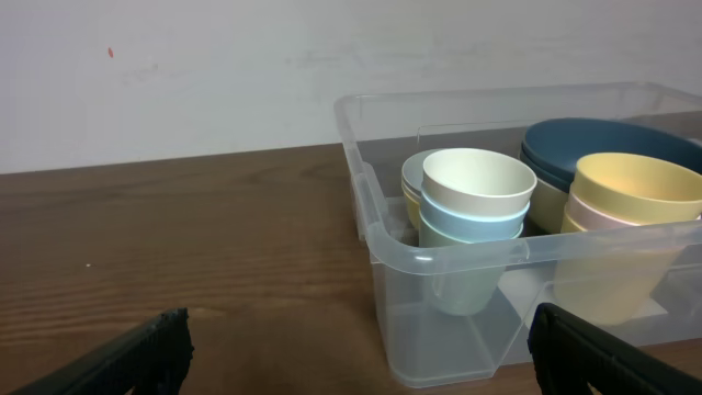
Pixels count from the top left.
I want to know how far the white wall at pixel [219, 76] is from the camera. Report lengths in millimetres. No need to be exact. Digits only.
527
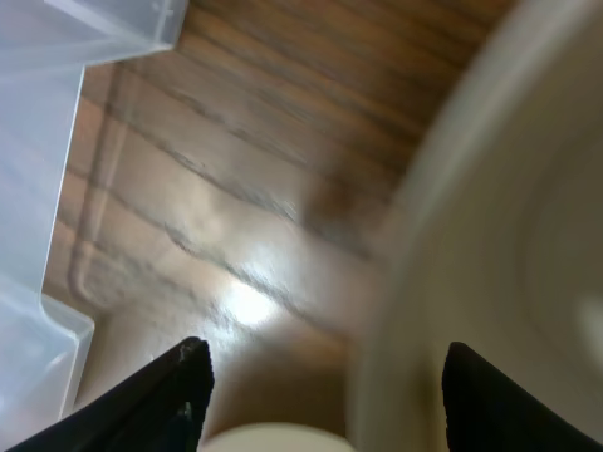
I want to know how far the cream bowl at pixel [553, 226] is from the camera. Report lengths in millimetres. No need to be exact. Digits only.
102
